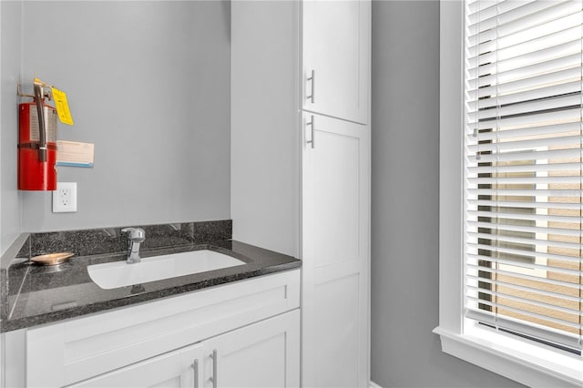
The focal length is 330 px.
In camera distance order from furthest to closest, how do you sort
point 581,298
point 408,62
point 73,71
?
point 408,62 > point 73,71 > point 581,298

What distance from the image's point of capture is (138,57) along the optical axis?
4.66 ft

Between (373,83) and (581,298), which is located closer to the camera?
(581,298)

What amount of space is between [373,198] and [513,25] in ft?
3.00

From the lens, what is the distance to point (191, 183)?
158cm

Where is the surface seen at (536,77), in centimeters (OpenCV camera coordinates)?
(88, -42, 117)

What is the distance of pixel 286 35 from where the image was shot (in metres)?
1.34

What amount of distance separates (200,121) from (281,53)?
1.72 ft

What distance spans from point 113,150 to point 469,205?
1.50 metres

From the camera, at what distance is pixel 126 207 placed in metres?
1.39

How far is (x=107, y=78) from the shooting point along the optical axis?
1.35m

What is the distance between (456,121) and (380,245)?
0.70 meters

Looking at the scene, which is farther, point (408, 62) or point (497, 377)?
point (408, 62)

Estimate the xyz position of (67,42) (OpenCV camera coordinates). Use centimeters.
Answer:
(-86, -59, 126)

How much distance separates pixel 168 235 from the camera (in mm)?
1491

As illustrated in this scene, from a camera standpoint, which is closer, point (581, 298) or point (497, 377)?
point (581, 298)

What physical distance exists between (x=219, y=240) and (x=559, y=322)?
1.40 meters

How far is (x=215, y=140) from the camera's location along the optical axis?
165 cm

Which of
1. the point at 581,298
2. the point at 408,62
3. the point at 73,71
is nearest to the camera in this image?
the point at 581,298

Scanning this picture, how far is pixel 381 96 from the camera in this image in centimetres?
169

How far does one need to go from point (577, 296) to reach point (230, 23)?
188cm

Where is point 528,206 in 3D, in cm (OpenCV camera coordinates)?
(85, 4, 117)

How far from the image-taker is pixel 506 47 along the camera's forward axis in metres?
1.23
